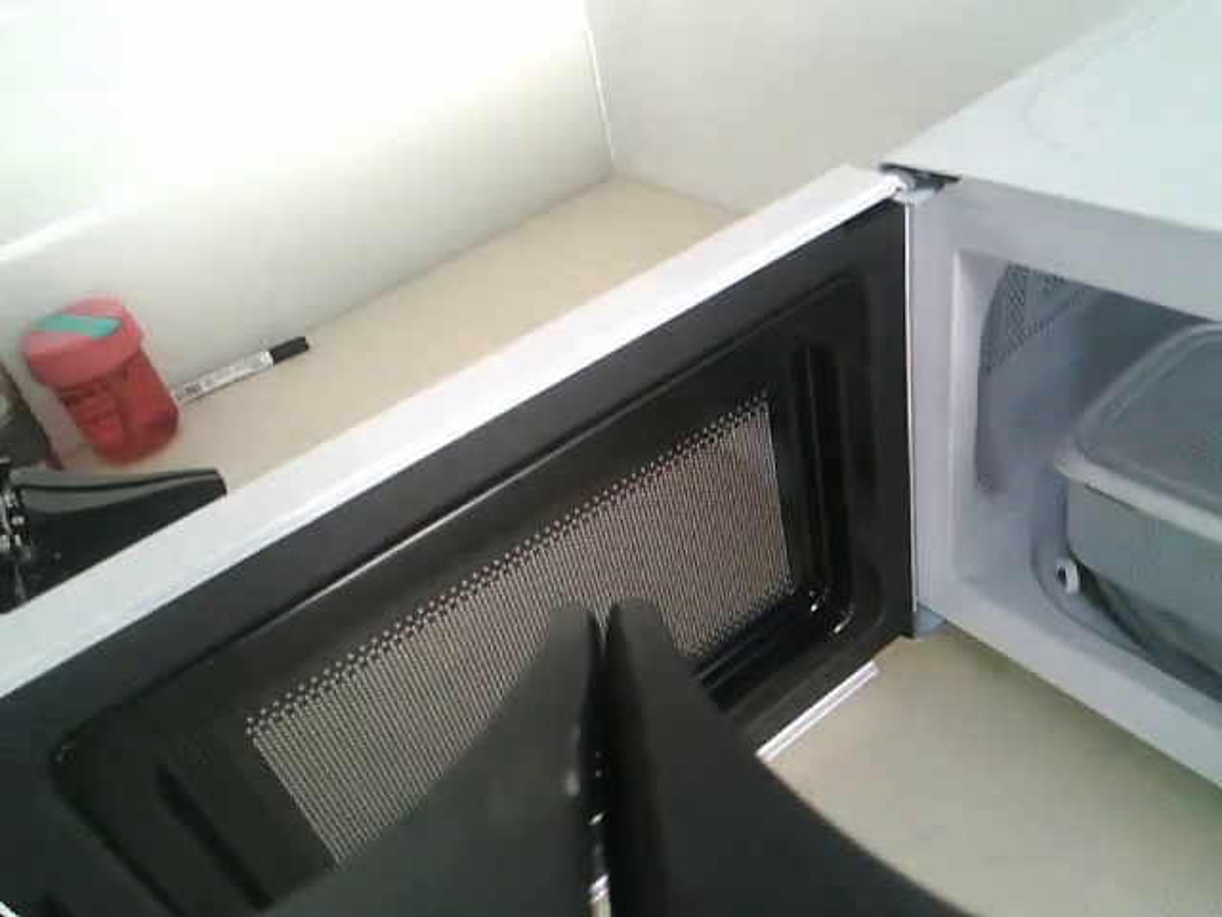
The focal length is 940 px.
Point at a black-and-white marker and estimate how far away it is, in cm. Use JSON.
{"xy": [239, 369], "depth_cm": 90.6}
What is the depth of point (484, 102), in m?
0.926
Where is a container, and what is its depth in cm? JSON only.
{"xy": [1146, 478], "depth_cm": 38.5}
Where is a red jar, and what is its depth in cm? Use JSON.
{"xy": [88, 373], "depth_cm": 76.1}
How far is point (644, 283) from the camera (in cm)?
32.4
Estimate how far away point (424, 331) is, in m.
0.918
